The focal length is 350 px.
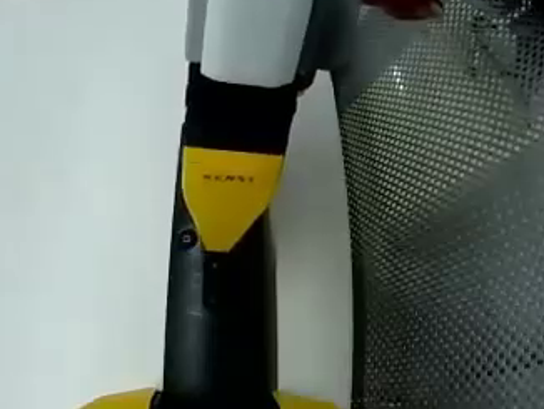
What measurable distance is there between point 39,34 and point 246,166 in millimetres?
262

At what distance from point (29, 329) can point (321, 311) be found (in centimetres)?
12.4

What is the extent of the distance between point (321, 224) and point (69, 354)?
12.1 cm

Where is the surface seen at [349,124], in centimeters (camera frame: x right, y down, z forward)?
(4.4, -4.5, 19.2)

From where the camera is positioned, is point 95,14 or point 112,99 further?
point 95,14

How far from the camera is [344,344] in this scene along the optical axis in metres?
0.132

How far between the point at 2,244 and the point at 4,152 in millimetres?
62

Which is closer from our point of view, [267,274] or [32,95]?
[267,274]

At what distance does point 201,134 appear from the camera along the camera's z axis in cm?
7.9

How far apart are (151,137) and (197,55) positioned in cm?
11.8

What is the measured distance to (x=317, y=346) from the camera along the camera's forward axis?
0.130 meters

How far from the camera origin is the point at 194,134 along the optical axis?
7.9 centimetres

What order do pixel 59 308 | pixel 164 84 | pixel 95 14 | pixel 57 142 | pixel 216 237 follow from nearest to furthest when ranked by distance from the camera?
pixel 216 237
pixel 59 308
pixel 57 142
pixel 164 84
pixel 95 14

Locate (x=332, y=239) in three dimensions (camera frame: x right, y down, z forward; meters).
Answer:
(0.027, 0.015, 0.154)

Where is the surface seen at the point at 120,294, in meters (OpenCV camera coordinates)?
(-0.061, 0.037, 0.131)

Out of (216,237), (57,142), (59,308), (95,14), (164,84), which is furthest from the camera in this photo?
(95,14)

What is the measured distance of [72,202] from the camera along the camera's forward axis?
5.87 inches

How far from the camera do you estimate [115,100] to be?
7.23 inches

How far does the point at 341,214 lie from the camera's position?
0.526 ft

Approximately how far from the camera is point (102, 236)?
14.3cm

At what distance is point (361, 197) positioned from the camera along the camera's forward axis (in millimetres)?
171

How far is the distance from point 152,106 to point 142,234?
0.079 meters

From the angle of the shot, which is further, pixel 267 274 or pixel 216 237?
pixel 267 274
